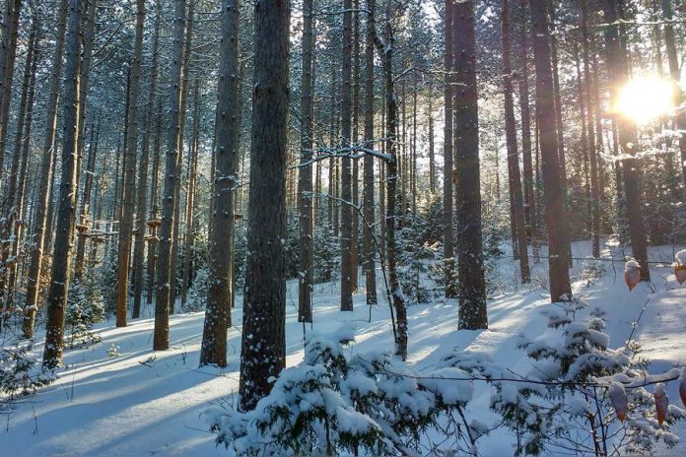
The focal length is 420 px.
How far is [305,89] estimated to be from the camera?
1064 cm

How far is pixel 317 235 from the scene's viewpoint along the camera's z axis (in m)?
23.5

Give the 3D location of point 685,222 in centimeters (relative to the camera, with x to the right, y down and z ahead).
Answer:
(1053, -20, 1285)

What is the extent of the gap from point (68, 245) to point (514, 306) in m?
8.61

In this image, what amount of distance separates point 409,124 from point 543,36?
1888 centimetres

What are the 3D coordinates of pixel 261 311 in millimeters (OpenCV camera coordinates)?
(-694, 711, 3566)

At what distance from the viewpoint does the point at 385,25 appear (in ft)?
18.7

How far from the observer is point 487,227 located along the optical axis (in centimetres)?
2045

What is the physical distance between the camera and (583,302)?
124 inches

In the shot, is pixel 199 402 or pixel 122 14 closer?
pixel 199 402

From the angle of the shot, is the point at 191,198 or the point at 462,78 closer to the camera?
the point at 462,78

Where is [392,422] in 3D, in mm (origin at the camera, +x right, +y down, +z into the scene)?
(268, 1044, 2252)

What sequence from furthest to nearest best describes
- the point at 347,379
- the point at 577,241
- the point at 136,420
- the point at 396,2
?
the point at 577,241, the point at 396,2, the point at 136,420, the point at 347,379

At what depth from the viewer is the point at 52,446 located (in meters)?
3.76

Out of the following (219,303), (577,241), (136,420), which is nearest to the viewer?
(136,420)

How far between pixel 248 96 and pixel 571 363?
61.1 feet

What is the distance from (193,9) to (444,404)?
14.6m

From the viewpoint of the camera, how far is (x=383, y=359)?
244 cm

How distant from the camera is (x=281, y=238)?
12.2 ft

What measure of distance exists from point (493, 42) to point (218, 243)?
15416 millimetres

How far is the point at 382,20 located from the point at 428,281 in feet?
38.0

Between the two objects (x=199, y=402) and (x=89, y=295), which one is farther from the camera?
(x=89, y=295)

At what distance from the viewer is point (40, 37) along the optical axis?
13.8m
